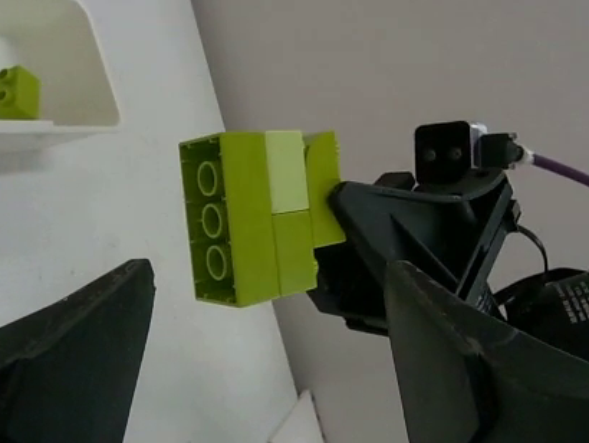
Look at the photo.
Input: What's the distance from my viewpoint to the spot at pixel x=181, y=292? A rough figure will do. Say it as you would aloud.
Output: Fifty-four centimetres.
Input: Please give distance of the spot at pixel x=76, y=403 from the spot at pixel x=181, y=292. A rough figure will do. Say it as you would aloud.
Output: Forty-five centimetres.
Input: Tell me if the spot at pixel x=247, y=361 is farther away than the spot at pixel x=345, y=328. True or false?
Output: False.
